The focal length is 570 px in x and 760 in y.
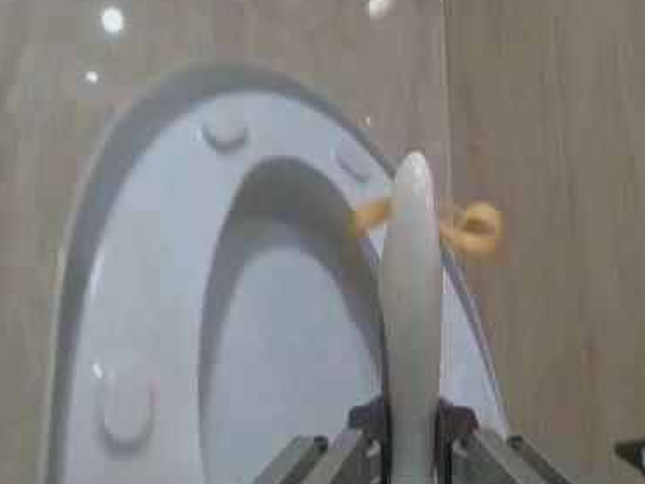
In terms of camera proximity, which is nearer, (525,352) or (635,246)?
(635,246)

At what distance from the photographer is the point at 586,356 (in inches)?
30.84

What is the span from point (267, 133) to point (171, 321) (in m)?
0.193

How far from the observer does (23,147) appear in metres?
0.664

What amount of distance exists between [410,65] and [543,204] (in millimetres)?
315

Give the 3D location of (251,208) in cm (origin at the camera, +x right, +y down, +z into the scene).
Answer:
(-5.7, -2.2, 48.9)

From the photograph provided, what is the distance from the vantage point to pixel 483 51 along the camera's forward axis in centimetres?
101.6

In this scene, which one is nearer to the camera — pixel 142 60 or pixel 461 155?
pixel 142 60

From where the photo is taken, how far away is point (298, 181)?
20.19 inches

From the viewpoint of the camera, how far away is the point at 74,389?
0.974ft

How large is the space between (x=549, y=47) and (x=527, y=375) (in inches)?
15.92

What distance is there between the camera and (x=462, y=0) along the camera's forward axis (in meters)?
1.076

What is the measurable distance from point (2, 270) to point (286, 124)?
33.5 centimetres

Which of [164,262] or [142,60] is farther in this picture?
[142,60]

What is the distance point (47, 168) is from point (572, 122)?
2.360 ft

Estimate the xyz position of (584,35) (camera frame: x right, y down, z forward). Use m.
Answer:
(0.408, -0.241, 0.830)

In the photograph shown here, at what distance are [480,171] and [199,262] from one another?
2.370ft

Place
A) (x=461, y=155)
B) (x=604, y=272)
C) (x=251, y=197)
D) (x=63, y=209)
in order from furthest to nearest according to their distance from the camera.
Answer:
(x=461, y=155)
(x=604, y=272)
(x=63, y=209)
(x=251, y=197)

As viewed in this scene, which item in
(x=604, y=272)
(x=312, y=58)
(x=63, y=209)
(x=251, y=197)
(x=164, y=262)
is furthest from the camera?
(x=312, y=58)

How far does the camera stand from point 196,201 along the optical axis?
0.422 m

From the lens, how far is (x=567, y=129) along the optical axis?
0.847 m

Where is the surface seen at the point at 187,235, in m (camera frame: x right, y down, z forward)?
(-0.090, -0.003, 0.398)

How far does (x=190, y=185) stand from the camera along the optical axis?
424 mm
